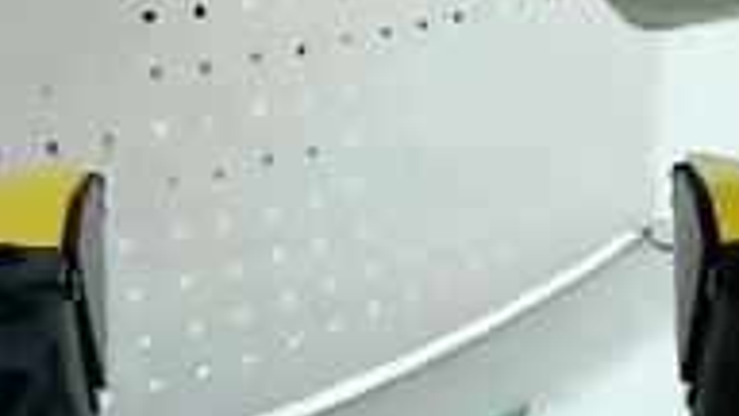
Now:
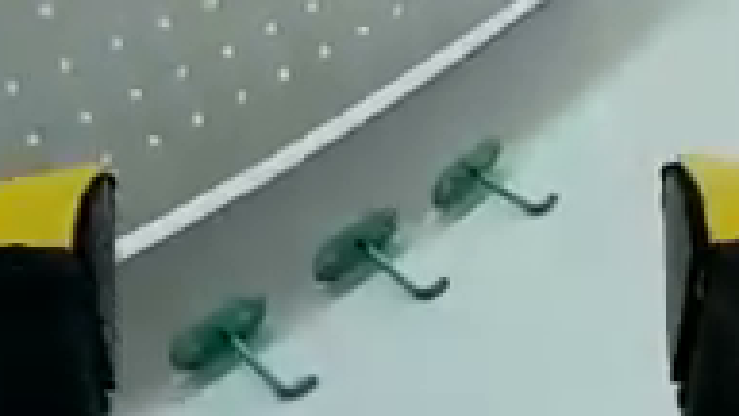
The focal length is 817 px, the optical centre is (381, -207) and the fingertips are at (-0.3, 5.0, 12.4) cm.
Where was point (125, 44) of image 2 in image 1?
[134, 248]
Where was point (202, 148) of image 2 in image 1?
[207, 355]
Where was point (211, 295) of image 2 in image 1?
out of view
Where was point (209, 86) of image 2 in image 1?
[212, 301]
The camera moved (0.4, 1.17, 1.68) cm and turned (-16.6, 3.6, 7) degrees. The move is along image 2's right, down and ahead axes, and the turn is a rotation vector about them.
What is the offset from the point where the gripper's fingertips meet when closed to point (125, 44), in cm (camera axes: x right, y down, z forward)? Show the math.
Same point in image 1: (134, 248)
Lens distortion: too large to triangulate
Depth by eye ≈ 32.8 cm
Right of the camera ≈ -11.0 cm
Down from the camera ≈ 10.8 cm
From the fingertips = (right, down, depth) - fingertips = (-11.0, 10.8, 32.8) - (-0.3, 5.0, 12.4) = (-10.7, 5.8, 20.4) cm
Would the fingertips close on that exact spot? no
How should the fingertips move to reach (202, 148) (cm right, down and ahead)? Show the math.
Same point in image 1: (207, 355)
Lens distortion: too large to triangulate
Depth by eye ≈ 35.1 cm
Right of the camera ≈ -8.4 cm
Down from the camera ≈ 16.6 cm
From the fingertips = (right, down, depth) - fingertips = (-8.4, 16.6, 35.1) - (-0.3, 5.0, 12.4) = (-8.1, 11.6, 22.7) cm
Would the fingertips close on that exact spot? no
